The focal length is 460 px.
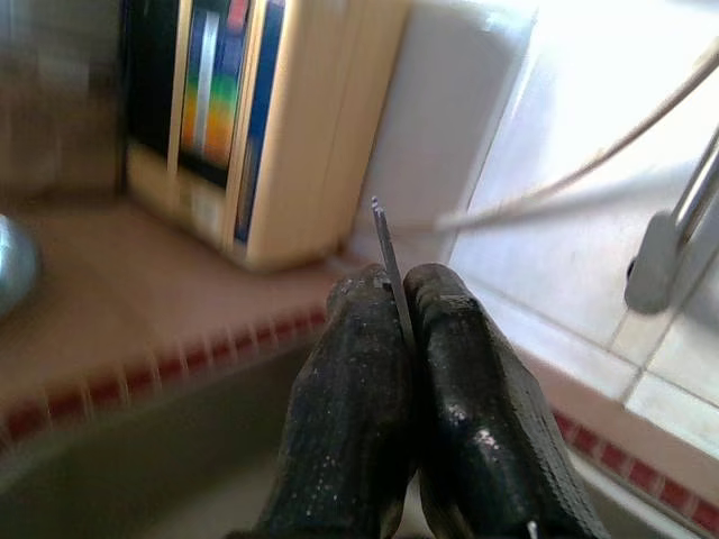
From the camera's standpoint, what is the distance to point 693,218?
1.069ft

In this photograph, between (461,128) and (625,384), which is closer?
(625,384)

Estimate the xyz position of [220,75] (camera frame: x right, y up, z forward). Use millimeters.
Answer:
(-113, 150, 361)

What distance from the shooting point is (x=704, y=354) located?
34.7 cm

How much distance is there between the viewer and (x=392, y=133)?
0.48 m

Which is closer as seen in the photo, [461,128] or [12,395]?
[12,395]

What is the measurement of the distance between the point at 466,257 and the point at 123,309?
306 mm

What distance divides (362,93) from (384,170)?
0.289ft

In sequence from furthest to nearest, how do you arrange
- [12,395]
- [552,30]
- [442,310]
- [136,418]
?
[552,30] > [136,418] > [12,395] > [442,310]

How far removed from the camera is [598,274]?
37.9 cm

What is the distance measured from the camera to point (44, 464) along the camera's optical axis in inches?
9.24

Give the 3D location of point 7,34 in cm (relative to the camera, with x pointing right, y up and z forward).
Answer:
(-29.5, 18.9, 37.4)

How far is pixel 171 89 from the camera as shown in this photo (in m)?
0.40

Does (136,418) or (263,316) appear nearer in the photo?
(136,418)

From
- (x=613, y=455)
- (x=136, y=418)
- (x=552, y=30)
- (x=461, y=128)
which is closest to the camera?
(x=136, y=418)

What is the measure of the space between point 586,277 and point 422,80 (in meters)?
0.25

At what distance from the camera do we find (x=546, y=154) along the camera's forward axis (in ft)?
1.28

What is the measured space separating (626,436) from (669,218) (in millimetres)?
176

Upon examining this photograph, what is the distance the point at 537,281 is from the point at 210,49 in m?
0.34

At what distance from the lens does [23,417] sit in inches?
8.86

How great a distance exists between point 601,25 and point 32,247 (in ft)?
1.52

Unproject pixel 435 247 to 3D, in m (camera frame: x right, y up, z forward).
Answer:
(0.077, 0.014, 0.464)

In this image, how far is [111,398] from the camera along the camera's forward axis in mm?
259
